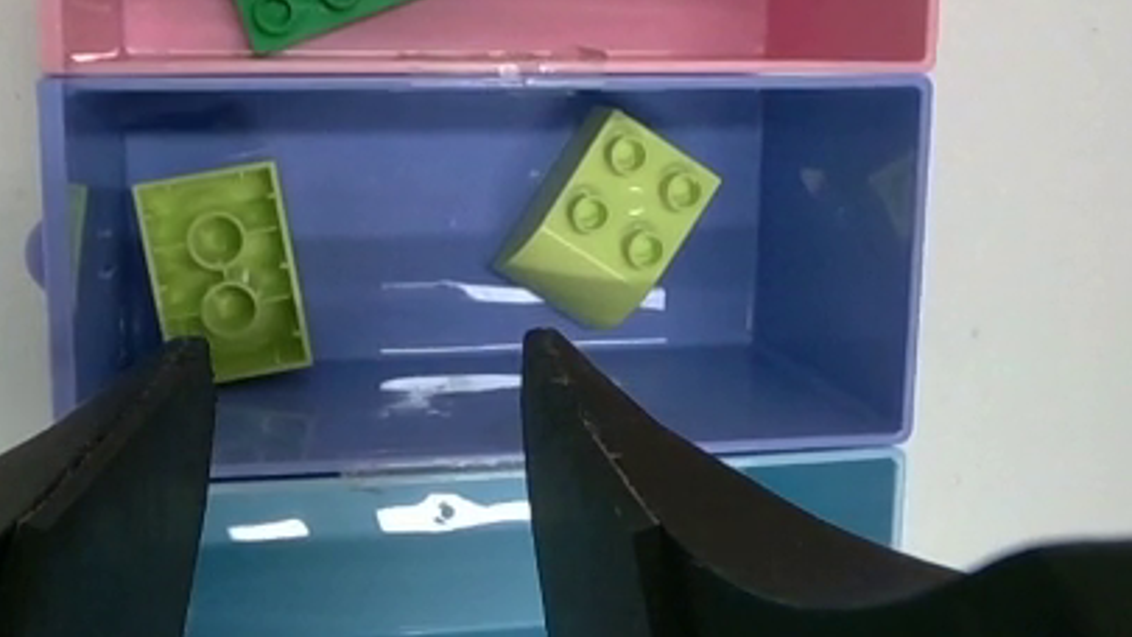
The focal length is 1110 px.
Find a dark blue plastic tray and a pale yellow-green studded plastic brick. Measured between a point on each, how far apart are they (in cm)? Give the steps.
Dark blue plastic tray: pixel (775, 339), depth ≈ 27.4 cm
Pale yellow-green studded plastic brick: pixel (602, 233), depth ≈ 25.7 cm
Difference across the image ≈ 5.3 cm
Depth difference = 27.4 - 25.7 = 1.7 cm
Straight-line distance = √(difference across the image² + depth difference²) = √(5.3² + 1.7²) = 5.6 cm
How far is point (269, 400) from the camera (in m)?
0.243
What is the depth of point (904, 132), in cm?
21.6
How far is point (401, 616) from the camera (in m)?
0.286
